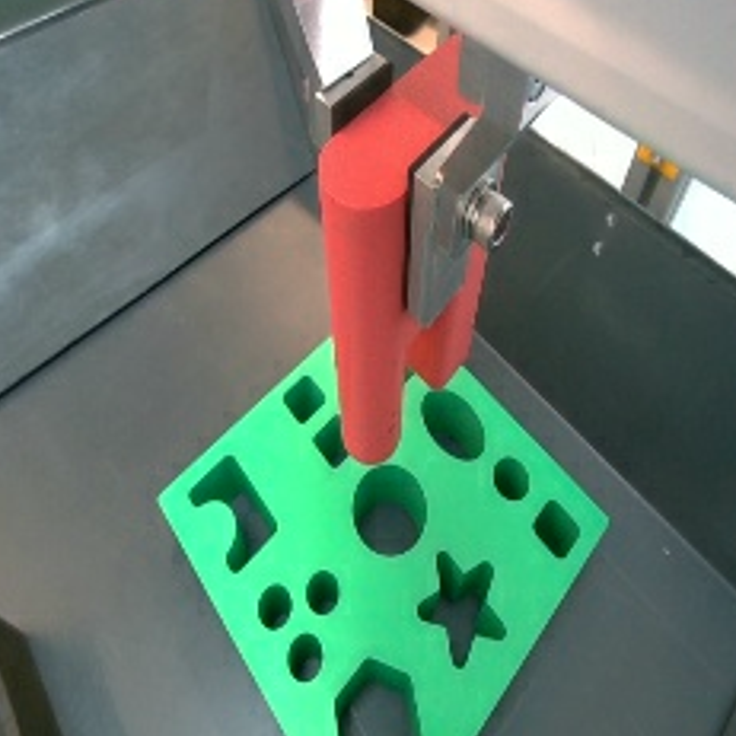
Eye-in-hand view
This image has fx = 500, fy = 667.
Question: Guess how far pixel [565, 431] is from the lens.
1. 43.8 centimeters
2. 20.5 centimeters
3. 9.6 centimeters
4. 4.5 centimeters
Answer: 1. 43.8 centimeters

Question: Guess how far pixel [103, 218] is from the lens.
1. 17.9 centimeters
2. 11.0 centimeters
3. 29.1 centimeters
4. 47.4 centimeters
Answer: 4. 47.4 centimeters

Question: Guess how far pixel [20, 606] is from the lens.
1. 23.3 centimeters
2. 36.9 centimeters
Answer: 2. 36.9 centimeters

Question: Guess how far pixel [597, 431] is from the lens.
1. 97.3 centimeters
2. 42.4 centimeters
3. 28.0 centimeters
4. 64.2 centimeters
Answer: 2. 42.4 centimeters

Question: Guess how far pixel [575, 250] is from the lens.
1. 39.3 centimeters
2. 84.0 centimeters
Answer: 1. 39.3 centimeters

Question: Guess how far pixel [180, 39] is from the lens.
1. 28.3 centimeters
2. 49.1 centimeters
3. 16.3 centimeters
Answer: 2. 49.1 centimeters

